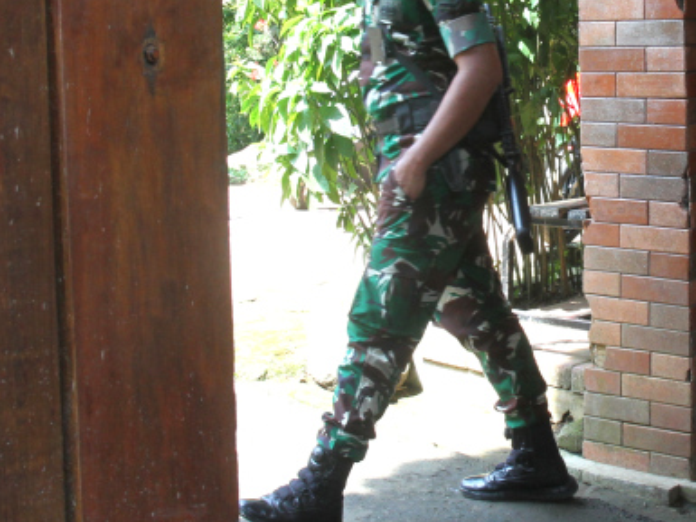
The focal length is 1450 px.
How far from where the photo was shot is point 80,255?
1.16 meters

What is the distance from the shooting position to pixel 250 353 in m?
6.66

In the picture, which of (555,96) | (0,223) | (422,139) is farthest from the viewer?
(555,96)

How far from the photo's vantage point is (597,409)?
181 inches

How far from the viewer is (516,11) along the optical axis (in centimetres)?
564

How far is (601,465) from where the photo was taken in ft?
15.1

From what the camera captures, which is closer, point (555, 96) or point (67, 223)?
point (67, 223)

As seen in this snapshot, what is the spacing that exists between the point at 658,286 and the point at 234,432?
316cm

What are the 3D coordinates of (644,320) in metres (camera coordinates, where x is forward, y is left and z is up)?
(4.37, -0.90, -0.18)

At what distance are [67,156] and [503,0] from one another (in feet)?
15.3

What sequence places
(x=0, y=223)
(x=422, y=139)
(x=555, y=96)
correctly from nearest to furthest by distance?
(x=0, y=223) < (x=422, y=139) < (x=555, y=96)

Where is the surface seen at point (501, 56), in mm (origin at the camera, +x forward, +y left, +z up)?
(4209, -449, 599)

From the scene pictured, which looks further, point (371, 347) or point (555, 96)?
point (555, 96)

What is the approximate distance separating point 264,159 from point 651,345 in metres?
2.28

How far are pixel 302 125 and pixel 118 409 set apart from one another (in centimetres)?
457

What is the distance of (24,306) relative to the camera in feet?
3.73

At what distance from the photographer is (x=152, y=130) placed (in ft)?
3.95

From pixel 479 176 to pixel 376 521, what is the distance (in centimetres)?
108

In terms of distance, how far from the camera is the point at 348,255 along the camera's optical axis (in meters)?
6.80

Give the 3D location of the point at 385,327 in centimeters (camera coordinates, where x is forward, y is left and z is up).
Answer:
(419, -11, -19)

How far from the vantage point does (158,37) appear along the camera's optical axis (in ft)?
3.94

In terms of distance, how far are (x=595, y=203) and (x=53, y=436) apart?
11.4 ft
